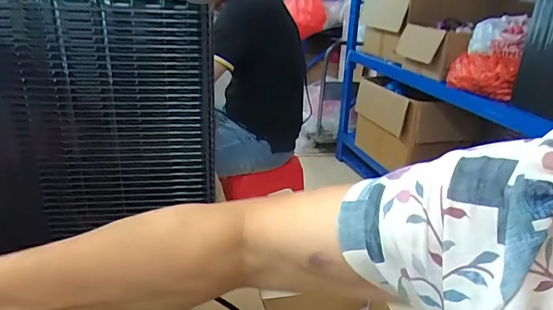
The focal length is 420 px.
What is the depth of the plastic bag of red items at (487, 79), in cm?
147.0
